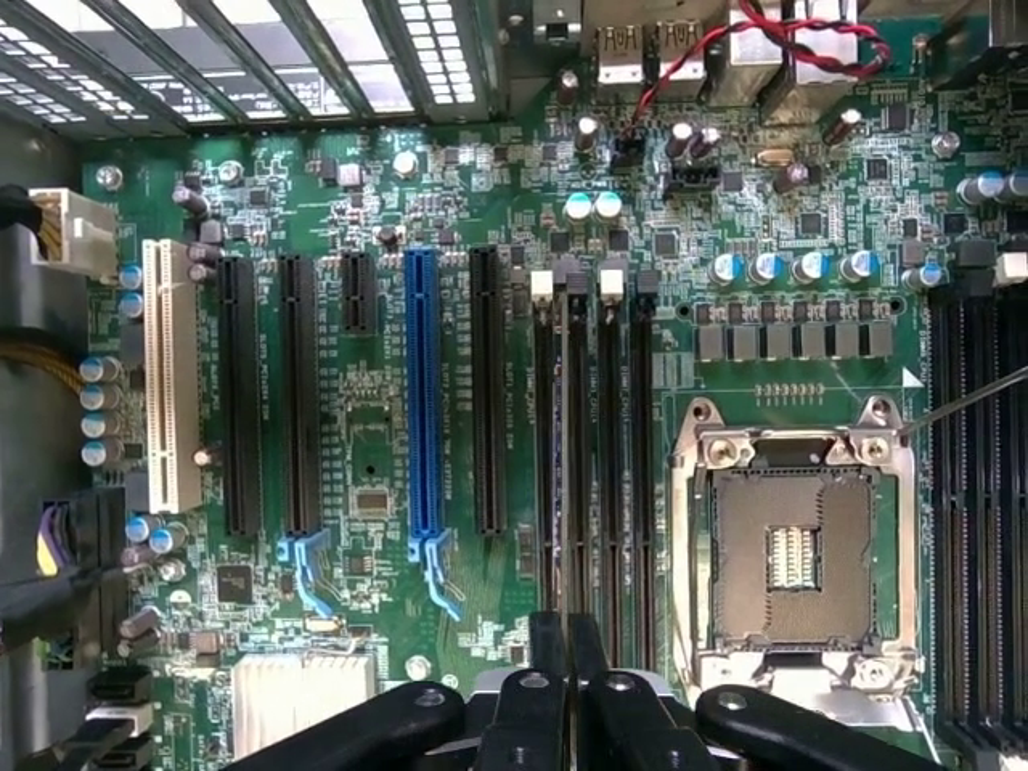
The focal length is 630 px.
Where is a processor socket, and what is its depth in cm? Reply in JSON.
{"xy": [791, 554], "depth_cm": 20.1}
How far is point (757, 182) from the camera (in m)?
0.20
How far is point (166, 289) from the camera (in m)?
0.20
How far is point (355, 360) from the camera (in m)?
0.21
